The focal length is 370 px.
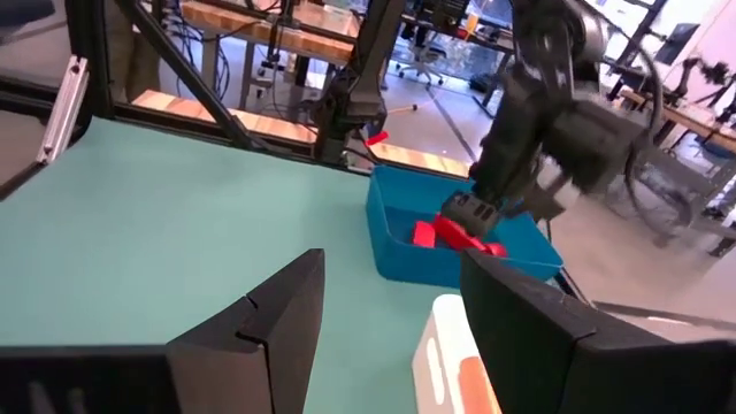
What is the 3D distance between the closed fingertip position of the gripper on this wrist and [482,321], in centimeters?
2.8

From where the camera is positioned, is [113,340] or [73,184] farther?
[73,184]

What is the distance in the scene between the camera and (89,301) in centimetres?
34.0

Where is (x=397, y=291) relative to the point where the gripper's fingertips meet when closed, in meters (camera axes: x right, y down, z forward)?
(0.030, 0.090, 0.353)

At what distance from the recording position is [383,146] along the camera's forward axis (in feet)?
2.62

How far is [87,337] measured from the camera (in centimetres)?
31.4

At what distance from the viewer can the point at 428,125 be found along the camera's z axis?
3.25 m

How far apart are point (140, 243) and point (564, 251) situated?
2.40 metres

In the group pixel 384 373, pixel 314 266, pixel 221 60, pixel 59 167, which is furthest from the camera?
pixel 221 60

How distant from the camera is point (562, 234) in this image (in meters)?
2.46

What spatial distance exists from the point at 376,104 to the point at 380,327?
0.34 metres

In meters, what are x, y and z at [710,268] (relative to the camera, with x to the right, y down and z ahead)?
(2.429, 0.454, 2.592)

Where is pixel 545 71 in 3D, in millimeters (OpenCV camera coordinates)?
(165, -120, 338)

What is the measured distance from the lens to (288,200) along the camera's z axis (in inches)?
21.72

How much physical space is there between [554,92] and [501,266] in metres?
0.30

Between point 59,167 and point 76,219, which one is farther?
point 59,167

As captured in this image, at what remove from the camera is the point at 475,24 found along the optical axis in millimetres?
3518

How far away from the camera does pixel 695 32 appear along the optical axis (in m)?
2.99

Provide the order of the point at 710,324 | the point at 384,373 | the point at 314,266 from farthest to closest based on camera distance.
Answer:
the point at 710,324 > the point at 384,373 > the point at 314,266

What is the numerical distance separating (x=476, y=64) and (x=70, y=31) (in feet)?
13.86

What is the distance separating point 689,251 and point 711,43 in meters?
1.72

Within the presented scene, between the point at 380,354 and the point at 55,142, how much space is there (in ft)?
1.63

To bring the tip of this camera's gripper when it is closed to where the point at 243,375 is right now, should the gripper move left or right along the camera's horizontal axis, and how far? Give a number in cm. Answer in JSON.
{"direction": "left", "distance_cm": 2.7}

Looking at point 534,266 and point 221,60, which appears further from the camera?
point 221,60

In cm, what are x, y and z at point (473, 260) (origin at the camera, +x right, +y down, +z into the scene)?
(2.8, 1.5, 9.7)

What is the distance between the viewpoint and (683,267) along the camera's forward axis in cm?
251.2

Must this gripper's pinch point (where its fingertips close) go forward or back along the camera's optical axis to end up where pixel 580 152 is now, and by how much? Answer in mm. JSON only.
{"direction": "forward", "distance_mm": 222}
